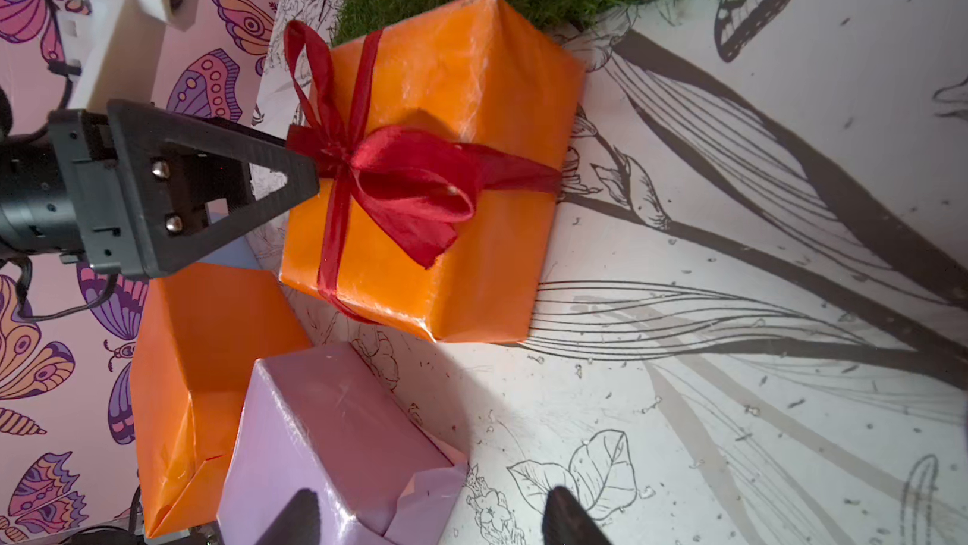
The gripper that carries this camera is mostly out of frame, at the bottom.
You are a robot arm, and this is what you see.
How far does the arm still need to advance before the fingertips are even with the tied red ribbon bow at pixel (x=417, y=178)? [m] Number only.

0.092

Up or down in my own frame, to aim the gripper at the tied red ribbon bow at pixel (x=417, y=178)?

up

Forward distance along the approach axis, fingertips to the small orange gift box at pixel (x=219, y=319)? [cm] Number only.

22.7

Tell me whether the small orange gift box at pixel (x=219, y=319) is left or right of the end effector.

left

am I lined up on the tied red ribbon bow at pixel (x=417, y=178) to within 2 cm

No.

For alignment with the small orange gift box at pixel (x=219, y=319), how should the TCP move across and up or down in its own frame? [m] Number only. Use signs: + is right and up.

(-0.179, -0.089)

